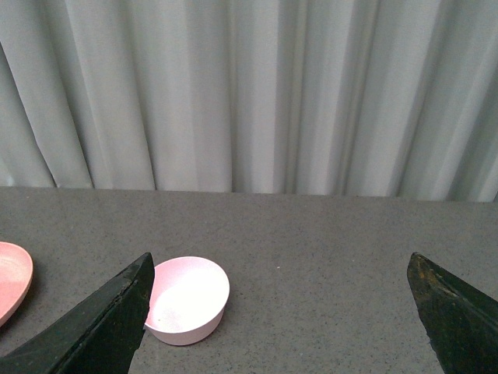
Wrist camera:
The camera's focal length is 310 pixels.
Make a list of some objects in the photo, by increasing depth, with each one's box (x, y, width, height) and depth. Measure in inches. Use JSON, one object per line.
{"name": "light pink cup", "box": [146, 256, 84, 90], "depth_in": 17.9}
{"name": "light pink cup", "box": [0, 242, 33, 84], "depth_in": 19.3}
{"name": "gray curtain", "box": [0, 0, 498, 201], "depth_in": 24.4}

